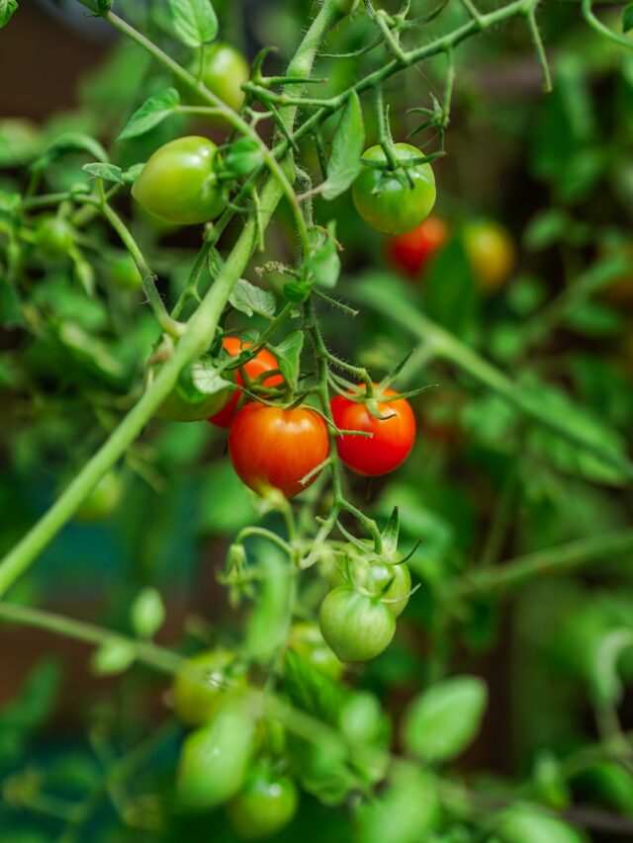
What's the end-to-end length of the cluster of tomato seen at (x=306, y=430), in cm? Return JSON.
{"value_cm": 6.7}

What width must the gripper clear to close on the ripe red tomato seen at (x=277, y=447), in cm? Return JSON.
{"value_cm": 3.2}

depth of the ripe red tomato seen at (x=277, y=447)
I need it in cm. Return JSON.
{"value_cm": 44.7}

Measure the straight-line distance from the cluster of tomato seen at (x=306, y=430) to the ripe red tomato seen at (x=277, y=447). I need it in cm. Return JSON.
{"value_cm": 1.2}

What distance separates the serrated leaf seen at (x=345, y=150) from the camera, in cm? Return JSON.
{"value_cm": 42.8}

